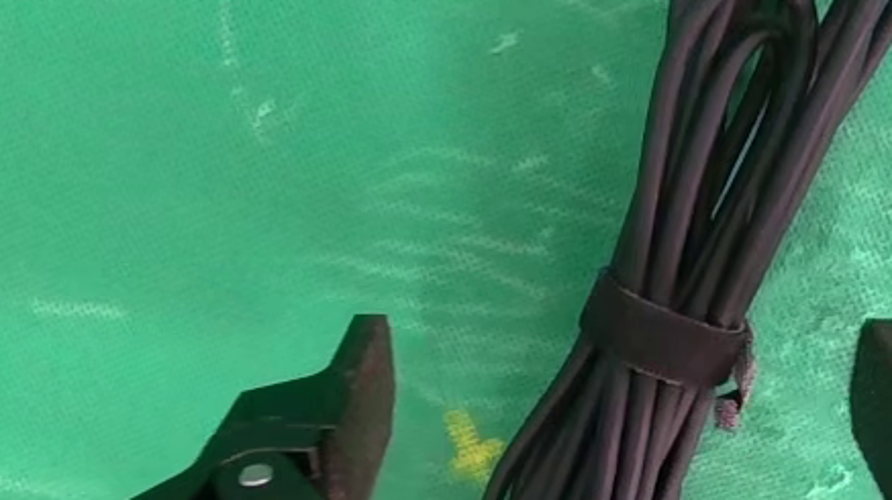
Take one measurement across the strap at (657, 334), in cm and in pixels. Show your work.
Actual span ≈ 2.9 cm
Opposite edges: (586, 303), (741, 371)
Apparent span = √((741 − 586)² + (371 − 303)²) = 169 px
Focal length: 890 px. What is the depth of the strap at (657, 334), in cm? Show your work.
Depth = focal length × actual span ÷ apparent span = 890 × 2.9 ÷ 169 = 15.3 cm
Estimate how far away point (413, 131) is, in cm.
16.9
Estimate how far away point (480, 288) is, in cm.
17.5
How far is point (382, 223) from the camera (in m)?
0.172
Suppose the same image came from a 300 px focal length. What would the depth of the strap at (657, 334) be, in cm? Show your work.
Depth = focal length × actual span ÷ apparent span = 300 × 2.9 ÷ 169 = 5.1 cm
